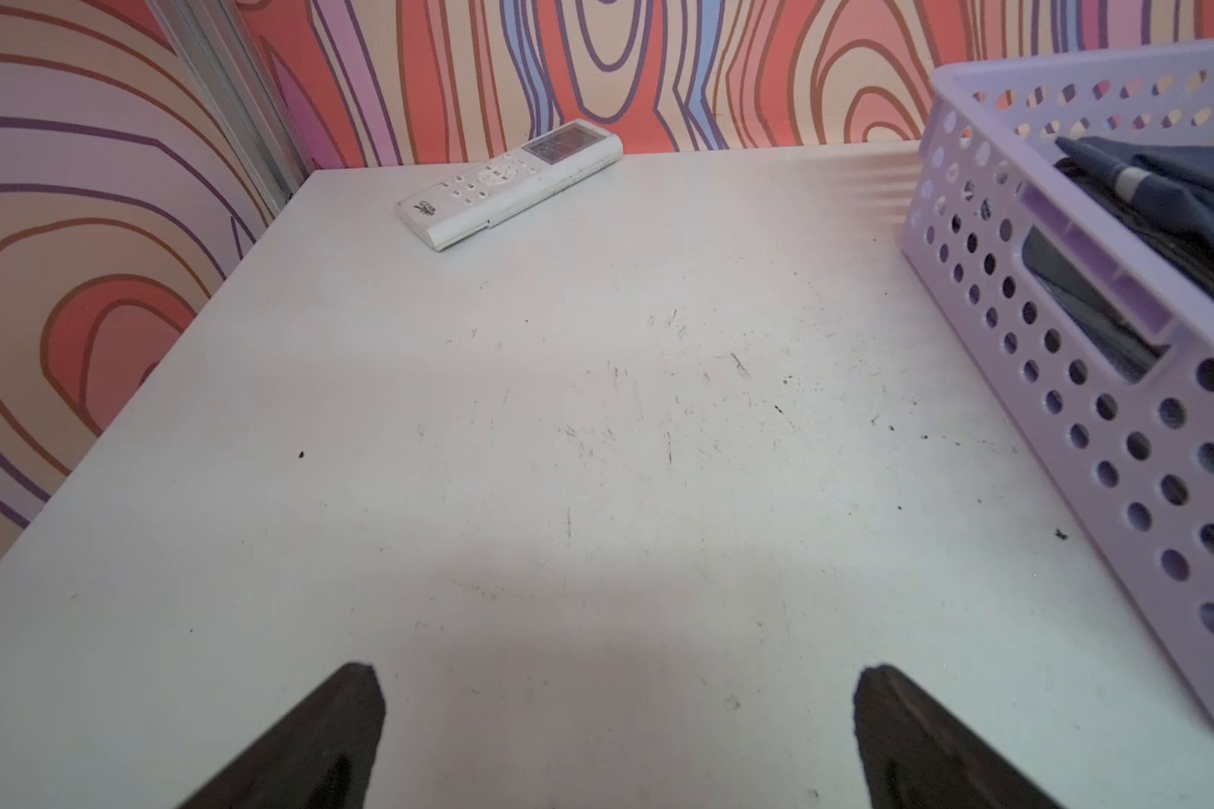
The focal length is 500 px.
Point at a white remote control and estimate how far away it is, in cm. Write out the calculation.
Location: (509, 184)
Edge pixels: (411, 230), (613, 134)
Apparent size = sqrt((613 - 411)^2 + (230 - 134)^2) = 224 px
Actual size ≈ 15.6 cm
Depth = focal length * actual size / apparent size = 500 * 15.6 / 224 = 34.8 cm
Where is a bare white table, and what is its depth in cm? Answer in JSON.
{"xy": [517, 475], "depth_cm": 21.3}
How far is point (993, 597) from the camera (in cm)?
16.9
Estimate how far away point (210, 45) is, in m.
0.351
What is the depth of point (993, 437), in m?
0.207
